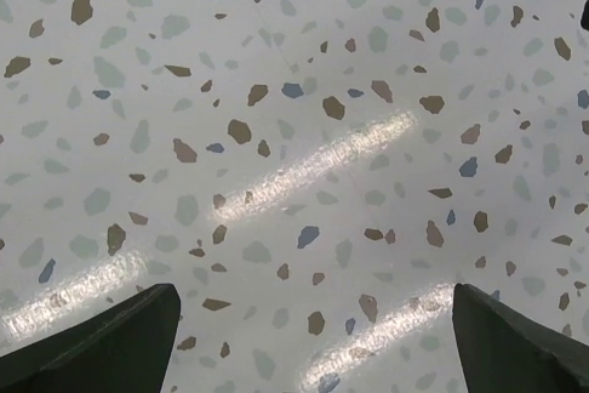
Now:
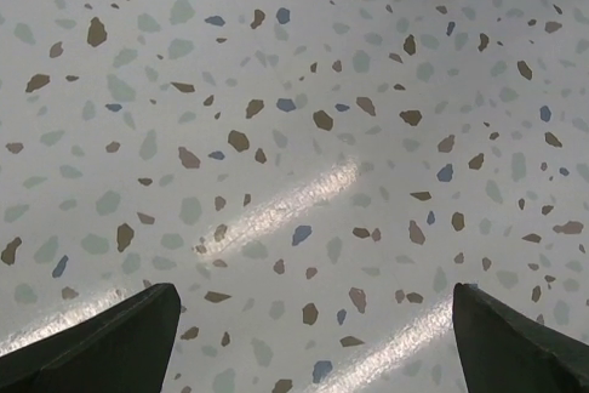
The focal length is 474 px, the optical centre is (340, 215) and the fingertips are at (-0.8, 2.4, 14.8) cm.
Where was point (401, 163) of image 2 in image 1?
[420, 156]
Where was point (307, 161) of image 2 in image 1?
[315, 155]
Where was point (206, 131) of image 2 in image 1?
[204, 121]
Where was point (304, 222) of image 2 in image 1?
[311, 223]
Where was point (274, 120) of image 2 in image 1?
[279, 108]
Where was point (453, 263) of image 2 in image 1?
[474, 268]
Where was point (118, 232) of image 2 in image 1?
[108, 233]
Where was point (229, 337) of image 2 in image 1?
[228, 347]
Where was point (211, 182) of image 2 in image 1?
[209, 178]
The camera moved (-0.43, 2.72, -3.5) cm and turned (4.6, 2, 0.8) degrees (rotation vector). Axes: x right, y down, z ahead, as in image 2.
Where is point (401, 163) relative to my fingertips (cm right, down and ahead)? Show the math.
Match in image 1: (420, 156)
Lens distortion: small
With the camera's turn undone = (420, 156) rotated by (-4.6, -2, -0.8) degrees = (402, 194)
Disparity in y = 194 - 163 = 31 px
Pixels from centre = 194 - 215 = -21 px
Depth = (focal length · move down - pixels from centre · move ahead) / disparity = (474 · 2.72 - (-21) · (-3.5)) / 31 = (1289.28 - 73.5) / 31 = 1215.78 / 31 = 39.2 cm
Right of the camera = (x - centre x) · depth / focal length = (401 - 340) · 39.2 / 474 = 5.0 cm
Down from the camera = (y - centre y) · depth / focal length = (163 - 215) · 39.2 / 474 = -4.3 cm
From the fingertips = (right, down, depth) - fingertips = (5.0, -4.3, 39.2) - (-0.8, 2.4, 14.8) = (5.8, -6.7, 24.4) cm
Between the fingers? no
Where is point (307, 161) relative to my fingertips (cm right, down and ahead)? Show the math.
Match in image 1: (315, 155)
Lens distortion: small
With the camera's turn undone = (315, 155) rotated by (-4.6, -2, -0.8) degrees = (298, 194)
Disparity in y = 194 - 161 = 33 px
Pixels from centre = 194 - 215 = -21 px
Depth = (focal length · move down - pixels from centre · move ahead) / disparity = (474 · 2.72 - (-21) · (-3.5)) / 33 = (1289.28 - 73.5) / 33 = 1215.78 / 33 = 36.8 cm
Right of the camera = (x - centre x) · depth / focal length = (307 - 340) · 36.8 / 474 = -2.6 cm
Down from the camera = (y - centre y) · depth / focal length = (161 - 215) · 36.8 / 474 = -4.2 cm
From the fingertips = (right, down, depth) - fingertips = (-2.6, -4.2, 36.8) - (-0.8, 2.4, 14.8) = (-1.8, -6.6, 22.0) cm
Between the fingers? no
